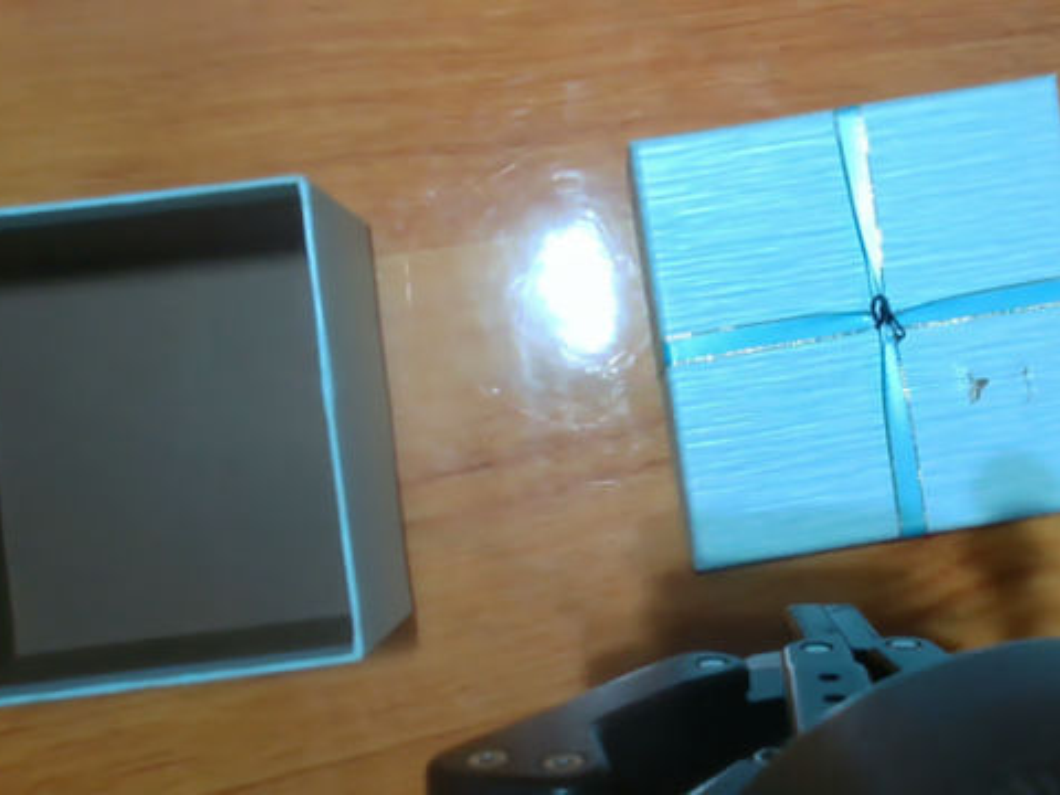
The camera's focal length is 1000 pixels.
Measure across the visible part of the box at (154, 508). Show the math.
True size ≈ 14.6 cm
Endpoints: (121, 198), (174, 683)
Apparent size = √((174 − 121)² + (683 − 198)²) = 488 px
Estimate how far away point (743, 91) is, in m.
0.379
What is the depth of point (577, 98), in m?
0.377
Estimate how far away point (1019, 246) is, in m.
0.348
